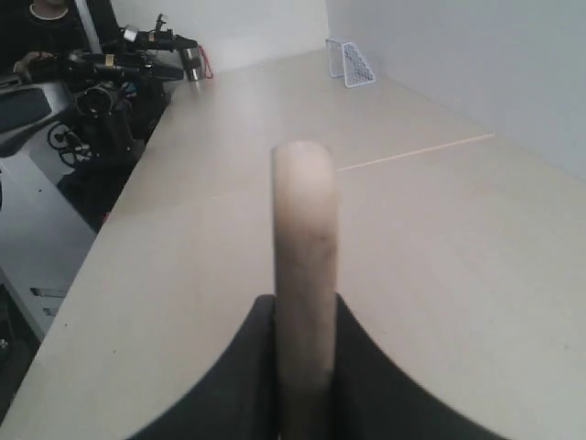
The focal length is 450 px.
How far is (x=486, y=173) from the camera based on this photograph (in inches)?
27.18

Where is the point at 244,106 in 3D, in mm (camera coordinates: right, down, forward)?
(-144, -289, 1370)

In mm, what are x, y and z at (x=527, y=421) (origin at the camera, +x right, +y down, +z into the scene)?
(175, 162, 336)

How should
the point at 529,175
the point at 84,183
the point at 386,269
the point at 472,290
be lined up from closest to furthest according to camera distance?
the point at 472,290
the point at 386,269
the point at 529,175
the point at 84,183

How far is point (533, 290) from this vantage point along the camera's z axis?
45.4 centimetres

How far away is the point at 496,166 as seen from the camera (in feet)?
2.314

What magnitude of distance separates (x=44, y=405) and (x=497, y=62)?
0.787 m

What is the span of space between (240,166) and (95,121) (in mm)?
381

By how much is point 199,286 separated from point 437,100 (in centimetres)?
72.4

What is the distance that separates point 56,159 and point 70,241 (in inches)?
9.71

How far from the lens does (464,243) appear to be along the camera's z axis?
54.3 cm

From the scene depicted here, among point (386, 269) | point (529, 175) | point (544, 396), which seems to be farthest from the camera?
point (529, 175)

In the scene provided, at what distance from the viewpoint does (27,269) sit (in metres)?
1.319

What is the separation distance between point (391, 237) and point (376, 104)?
0.620 meters

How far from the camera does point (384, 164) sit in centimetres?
79.2

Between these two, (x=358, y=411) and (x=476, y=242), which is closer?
(x=358, y=411)

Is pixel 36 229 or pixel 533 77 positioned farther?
pixel 36 229

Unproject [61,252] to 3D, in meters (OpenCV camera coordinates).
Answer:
(-0.671, 0.147, 1.331)

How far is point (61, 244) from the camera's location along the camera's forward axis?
1.323 m

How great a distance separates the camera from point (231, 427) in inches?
2.51

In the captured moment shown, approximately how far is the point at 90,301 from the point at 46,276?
895 millimetres

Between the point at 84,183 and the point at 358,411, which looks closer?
the point at 358,411

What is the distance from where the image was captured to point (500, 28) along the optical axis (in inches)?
28.54
